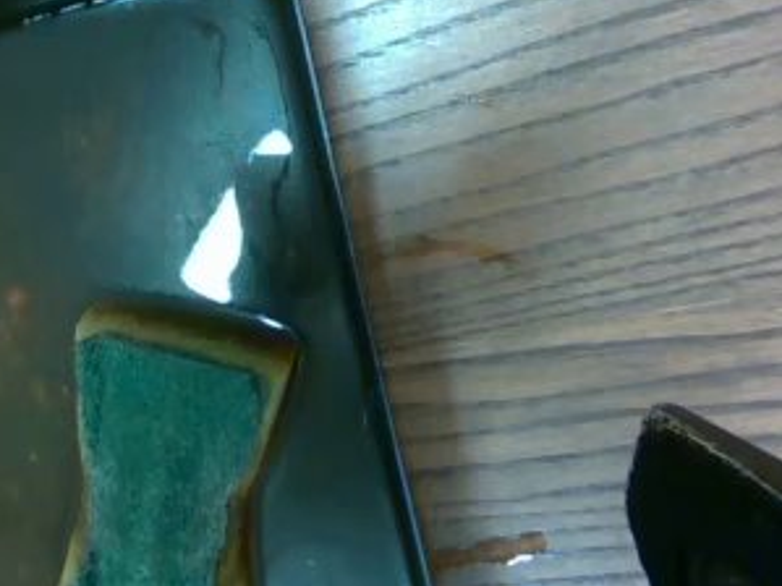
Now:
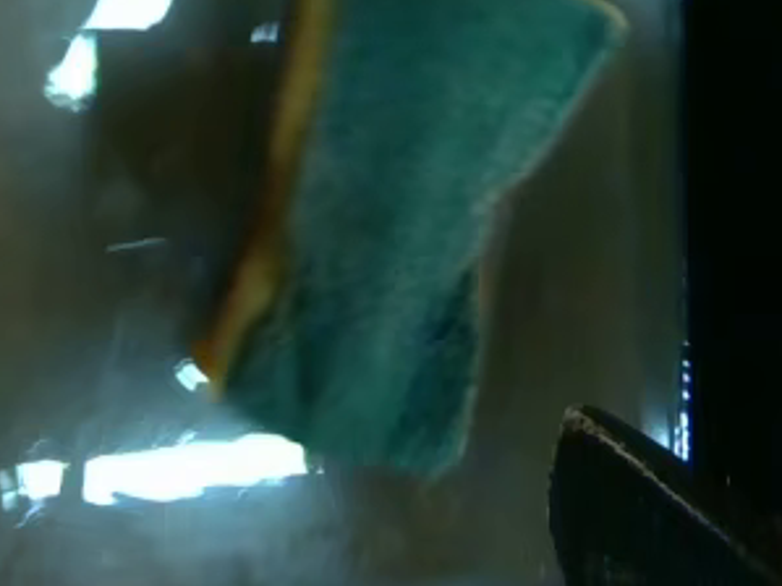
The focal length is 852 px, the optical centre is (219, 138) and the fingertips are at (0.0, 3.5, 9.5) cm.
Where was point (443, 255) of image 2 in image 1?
[177, 550]
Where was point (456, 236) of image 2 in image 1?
[185, 535]
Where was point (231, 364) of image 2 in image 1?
out of view
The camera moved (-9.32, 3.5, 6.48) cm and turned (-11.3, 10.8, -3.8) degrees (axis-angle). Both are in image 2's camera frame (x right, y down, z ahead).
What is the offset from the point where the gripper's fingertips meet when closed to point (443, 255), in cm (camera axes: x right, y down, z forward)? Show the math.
Match in image 1: (177, 550)
Lens distortion: small
Corrected for the turn = (177, 550) rotated by (11.3, -10.8, 3.8) degrees = (0, 358)
Shift in x = 0 − 443 = -443 px
Pixels from centre = 0 − 219 = -219 px
Depth = (focal length × move right − pixels from centre × move ahead) / shift = (852 × (-9.32) − (-219) × 6.48) / (-443) = (-7940.64 − (-1419.12)) / (-443) = -6521.52 / (-443) = 14.7 cm
Right of the camera = (x − centre x) × depth / focal length = (443 − 219) × 14.7 / 852 = 3.9 cm
Down from the camera = (y − centre y) × depth / focal length = (255 − 138) × 14.7 / 852 = 2.0 cm
Offset = (right, down, depth) − fingertips = (3.9, 2.0, 14.7) − (0.0, 3.5, 9.5) = (3.9, -1.5, 5.2) cm
Would the fingertips close on that exact spot? no
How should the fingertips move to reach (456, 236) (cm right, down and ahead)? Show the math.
Match in image 1: (185, 535)
Lens distortion: small
Corrected for the turn = (185, 535) rotated by (11.3, -10.8, 3.8) degrees = (8, 345)
Shift in x = 8 − 456 = -448 px
Pixels from centre = 8 − 219 = -211 px
Depth = (focal length × move right − pixels from centre × move ahead) / shift = (852 × (-9.32) − (-211) × 6.48) / (-448) = (-7940.64 − (-1367.28)) / (-448) = -6573.36 / (-448) = 14.7 cm
Right of the camera = (x − centre x) × depth / focal length = (456 − 219) × 14.7 / 852 = 4.1 cm
Down from the camera = (y − centre y) × depth / focal length = (236 − 138) × 14.7 / 852 = 1.7 cm
Offset = (right, down, depth) − fingertips = (4.1, 1.7, 14.7) − (0.0, 3.5, 9.5) = (4.1, -1.8, 5.2) cm
Would the fingertips close on that exact spot? no
